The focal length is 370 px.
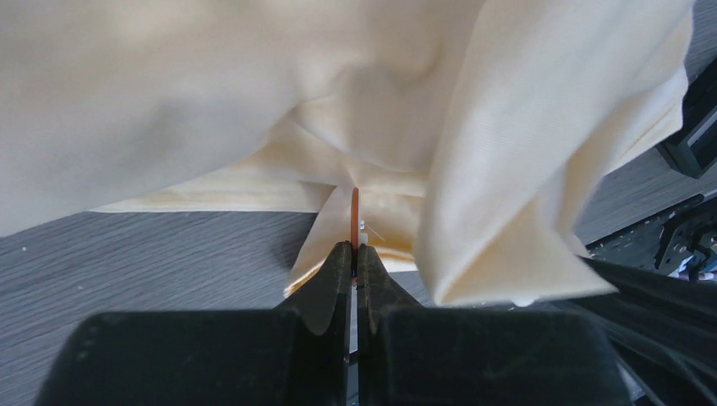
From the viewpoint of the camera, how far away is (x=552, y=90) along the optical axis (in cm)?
9.4

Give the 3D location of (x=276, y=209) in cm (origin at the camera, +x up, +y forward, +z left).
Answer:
(-0.3, 18.9, 4.3)

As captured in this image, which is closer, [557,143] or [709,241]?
[557,143]

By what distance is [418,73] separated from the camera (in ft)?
0.449

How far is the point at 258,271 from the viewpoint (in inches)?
8.34

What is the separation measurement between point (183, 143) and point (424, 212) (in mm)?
77

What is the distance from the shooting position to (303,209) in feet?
0.637

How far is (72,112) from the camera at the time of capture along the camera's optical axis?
0.096m

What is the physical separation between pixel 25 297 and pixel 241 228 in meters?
0.104

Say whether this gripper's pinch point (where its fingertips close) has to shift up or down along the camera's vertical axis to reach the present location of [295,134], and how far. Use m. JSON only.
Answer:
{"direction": "up", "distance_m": 0.047}

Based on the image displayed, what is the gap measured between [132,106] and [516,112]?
10.4cm

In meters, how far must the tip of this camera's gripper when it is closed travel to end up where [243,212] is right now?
0.069

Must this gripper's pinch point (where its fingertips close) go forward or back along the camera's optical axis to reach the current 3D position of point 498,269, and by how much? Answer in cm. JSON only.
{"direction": "back", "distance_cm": 4.3}

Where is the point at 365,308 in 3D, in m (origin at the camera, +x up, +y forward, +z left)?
(-0.023, 0.080, -0.002)

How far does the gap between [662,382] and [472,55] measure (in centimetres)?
12.3

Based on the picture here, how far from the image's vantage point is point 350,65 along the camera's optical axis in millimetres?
128

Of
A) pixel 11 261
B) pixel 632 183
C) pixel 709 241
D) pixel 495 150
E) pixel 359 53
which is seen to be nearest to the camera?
pixel 495 150

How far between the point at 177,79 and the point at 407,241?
13.3 centimetres

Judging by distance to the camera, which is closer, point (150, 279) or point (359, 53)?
point (359, 53)

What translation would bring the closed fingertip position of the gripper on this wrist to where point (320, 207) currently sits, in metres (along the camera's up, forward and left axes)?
(0.016, 0.044, 0.017)

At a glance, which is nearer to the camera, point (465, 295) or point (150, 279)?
point (465, 295)

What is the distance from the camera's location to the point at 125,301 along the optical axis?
0.630ft

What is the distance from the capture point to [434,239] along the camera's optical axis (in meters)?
0.104

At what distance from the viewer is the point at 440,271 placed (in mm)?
106

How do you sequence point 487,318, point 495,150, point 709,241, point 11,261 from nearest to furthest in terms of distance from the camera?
point 487,318
point 495,150
point 11,261
point 709,241

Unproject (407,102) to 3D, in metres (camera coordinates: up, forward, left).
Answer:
(0.039, 0.140, -0.019)

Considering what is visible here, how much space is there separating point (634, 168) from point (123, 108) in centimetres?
34.3
